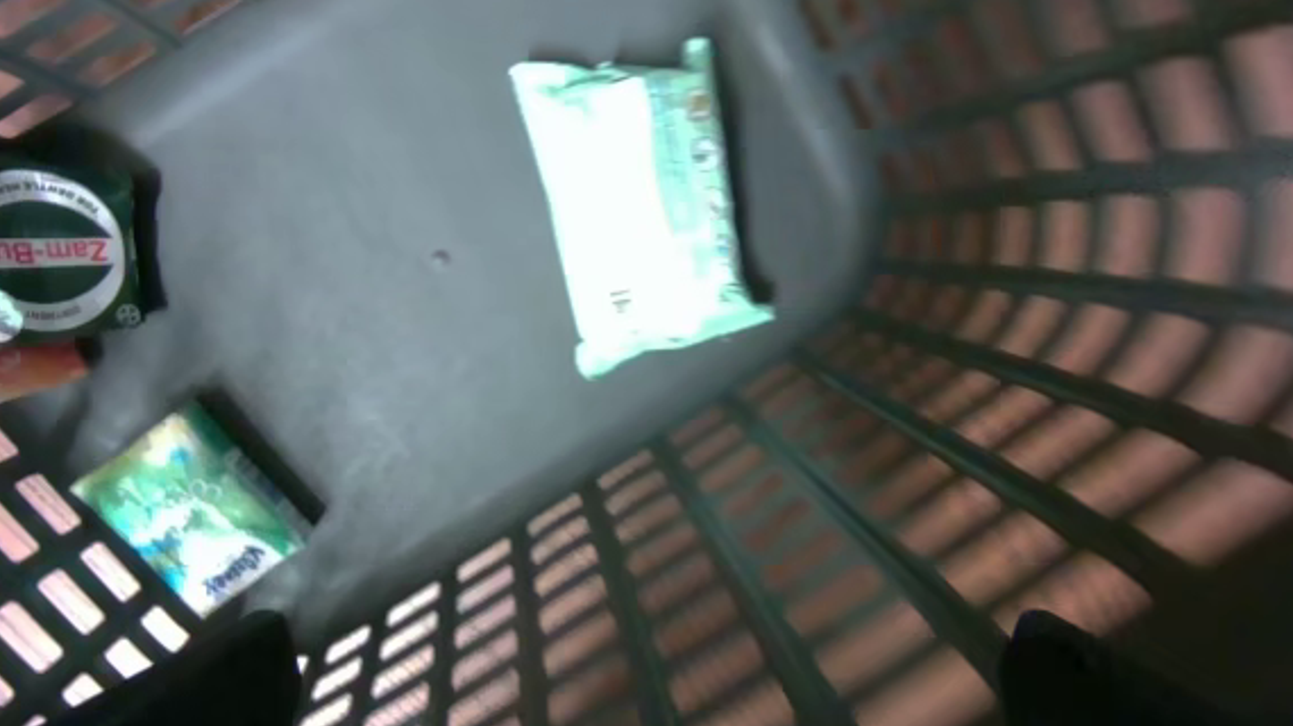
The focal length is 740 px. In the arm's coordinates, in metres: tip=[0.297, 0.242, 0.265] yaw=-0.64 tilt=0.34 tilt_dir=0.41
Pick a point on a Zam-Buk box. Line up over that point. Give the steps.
Zam-Buk box: pixel (35, 257)
Where the gripper would land: (548, 380)
Error right in the image: about -0.180 m
Error up in the image: about 0.051 m
Image right, in the arm's axes = (cos(yaw), sin(yaw)) = (cos(-0.64), sin(-0.64)) = (0.802, -0.597)
Image up, in the arm's axes = (-sin(yaw), cos(yaw)) = (0.597, 0.802)
Move = error right * image right + error up * image up = -0.180 * (0.802, -0.597) + 0.051 * (0.597, 0.802) = (-0.114, 0.148) m
New position = tip + move = (0.297, 0.242) + (-0.114, 0.148) = (0.183, 0.390) m
Distance to move = sqrt((-0.114)^2 + 0.148^2) = 0.187 m
Already lined up (within 0.02 m)? 0.187 >= 0.02, so no
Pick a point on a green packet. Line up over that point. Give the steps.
Green packet: pixel (193, 516)
Where the gripper would land: (548, 380)
Error right in the image: about -0.142 m
Error up in the image: about -0.050 m
Image right, in the arm's axes = (cos(yaw), sin(yaw)) = (cos(-0.64), sin(-0.64)) = (0.802, -0.597)
Image up, in the arm's axes = (-sin(yaw), cos(yaw)) = (0.597, 0.802)
Move = error right * image right + error up * image up = -0.142 * (0.802, -0.597) + (-0.050) * (0.597, 0.802) = (-0.144, 0.045) m
New position = tip + move = (0.297, 0.242) + (-0.144, 0.045) = (0.153, 0.287) m
Distance to move = sqrt((-0.144)^2 + 0.045^2) = 0.151 m
Already lined up (within 0.02 m)? 0.151 >= 0.02, so no
